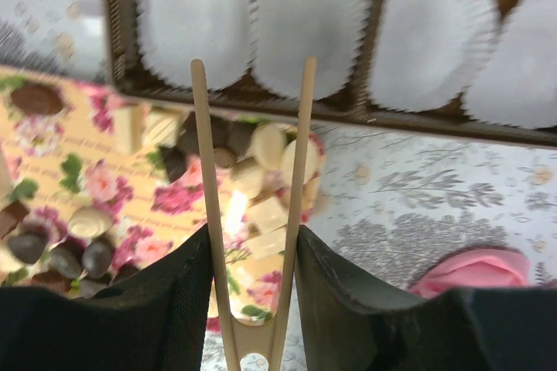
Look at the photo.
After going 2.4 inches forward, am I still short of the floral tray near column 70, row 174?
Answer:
yes
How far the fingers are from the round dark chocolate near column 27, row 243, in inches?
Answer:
10.0 inches from the fingertips.
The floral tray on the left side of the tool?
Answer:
yes
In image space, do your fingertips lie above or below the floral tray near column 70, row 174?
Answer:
In the camera image, the fingertips are below the floral tray near column 70, row 174.
